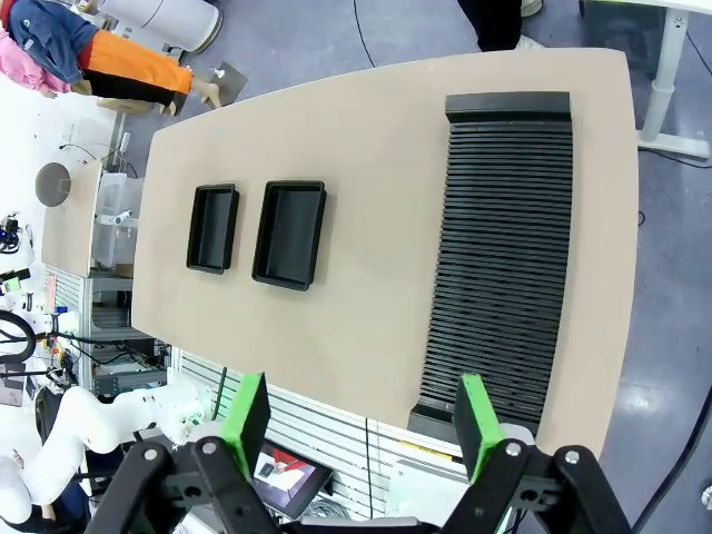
Distance of point [612, 357] from the lens? Round it. Tell me briefly.
Roughly 0.43 m from the viewpoint.

Work out how far point [470, 160] is from the camera's viewpoint. Round it. Tell me briefly.
0.53 m from the camera.

I need to know which of point [428, 324] and point [76, 35] is farther from the camera. Answer in a sentence.
Point [76, 35] is farther.

Seen from the camera, which is farther off, point [116, 189] or point [209, 230]? Answer in a sentence.
Point [116, 189] is deeper.

